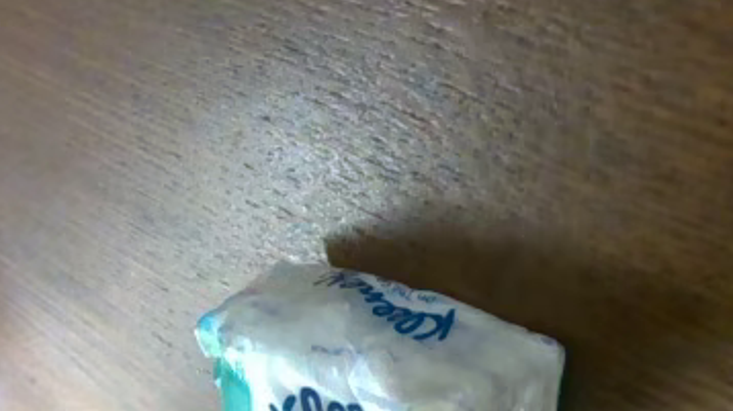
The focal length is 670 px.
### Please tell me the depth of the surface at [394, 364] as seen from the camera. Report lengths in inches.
Roughly 3 in.

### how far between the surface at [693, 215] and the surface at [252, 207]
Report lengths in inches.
Roughly 3 in.

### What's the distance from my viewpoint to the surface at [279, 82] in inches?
Roughly 4 in.

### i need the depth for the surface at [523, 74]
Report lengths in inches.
Roughly 3 in.

